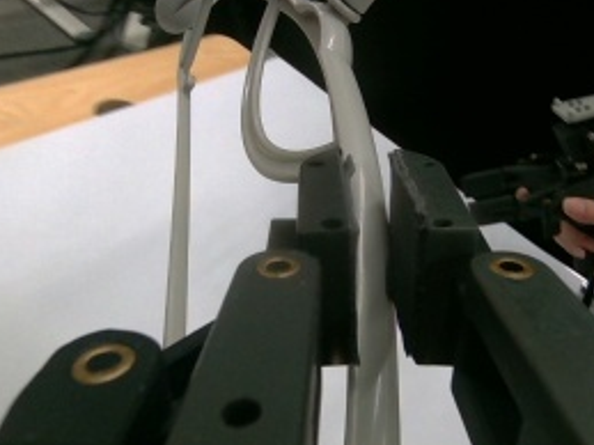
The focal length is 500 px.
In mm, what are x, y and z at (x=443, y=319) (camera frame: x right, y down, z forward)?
(25, 17, 83)

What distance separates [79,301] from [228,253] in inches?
5.00

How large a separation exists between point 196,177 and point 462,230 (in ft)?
1.470

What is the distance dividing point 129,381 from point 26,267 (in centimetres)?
37.0

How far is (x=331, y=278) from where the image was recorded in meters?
0.084

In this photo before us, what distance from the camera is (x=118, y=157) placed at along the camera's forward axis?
49.3cm

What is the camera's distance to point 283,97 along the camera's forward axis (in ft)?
2.199

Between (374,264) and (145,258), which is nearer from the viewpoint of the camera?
(374,264)

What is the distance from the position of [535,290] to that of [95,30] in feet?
6.654

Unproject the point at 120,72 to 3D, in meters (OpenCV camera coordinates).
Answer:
(-0.211, -0.181, 0.622)

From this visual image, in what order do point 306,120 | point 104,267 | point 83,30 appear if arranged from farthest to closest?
point 83,30 > point 306,120 > point 104,267

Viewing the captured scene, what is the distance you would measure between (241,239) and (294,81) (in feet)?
1.078

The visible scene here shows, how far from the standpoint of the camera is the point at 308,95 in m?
0.695

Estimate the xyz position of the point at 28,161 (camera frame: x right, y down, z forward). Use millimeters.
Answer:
(-233, -53, 454)

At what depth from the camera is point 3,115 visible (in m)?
0.505

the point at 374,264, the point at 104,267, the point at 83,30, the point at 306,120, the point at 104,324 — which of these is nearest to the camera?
the point at 374,264

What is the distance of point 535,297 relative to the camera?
6.7cm

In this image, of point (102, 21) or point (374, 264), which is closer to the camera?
point (374, 264)

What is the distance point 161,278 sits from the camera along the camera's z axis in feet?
1.344

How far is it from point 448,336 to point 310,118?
1.946ft

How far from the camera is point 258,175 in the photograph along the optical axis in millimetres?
538

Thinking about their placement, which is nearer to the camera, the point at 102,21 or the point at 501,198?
the point at 501,198

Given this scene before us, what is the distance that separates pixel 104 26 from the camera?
1.869m
